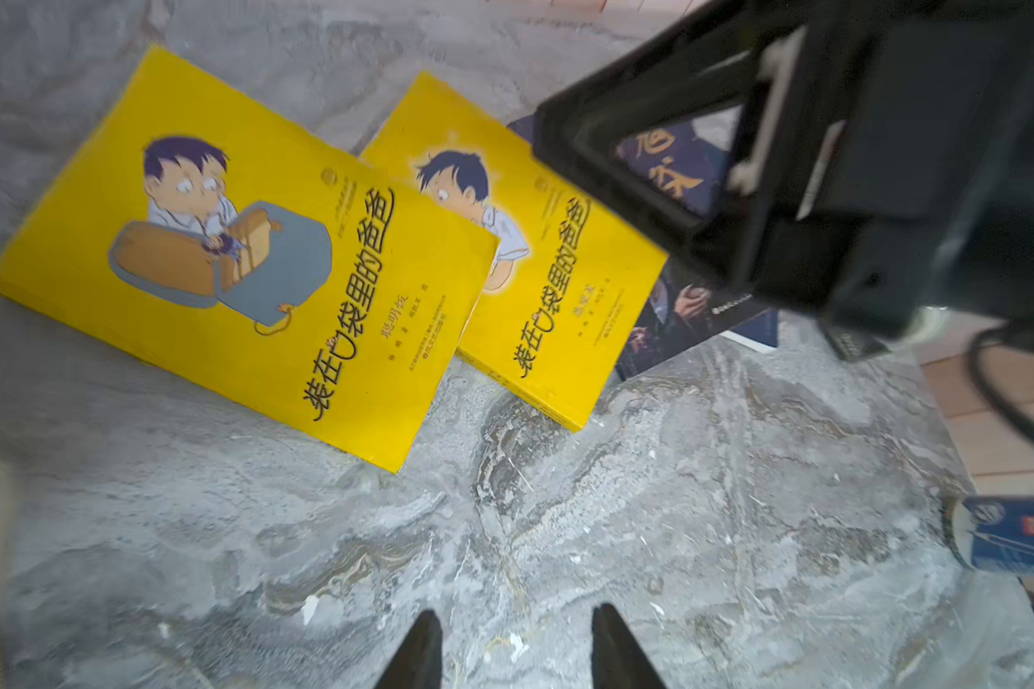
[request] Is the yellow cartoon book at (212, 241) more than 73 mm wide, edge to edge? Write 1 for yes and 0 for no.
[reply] 1
